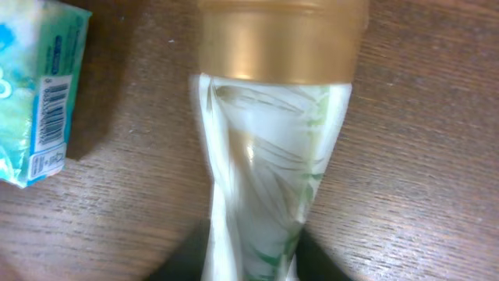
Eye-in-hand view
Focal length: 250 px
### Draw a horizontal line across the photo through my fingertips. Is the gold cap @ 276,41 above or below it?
above

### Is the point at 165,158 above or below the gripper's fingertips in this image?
above

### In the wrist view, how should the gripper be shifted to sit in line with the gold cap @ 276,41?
11 mm to the right and 65 mm up

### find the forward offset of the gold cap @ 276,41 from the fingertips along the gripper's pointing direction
33 mm

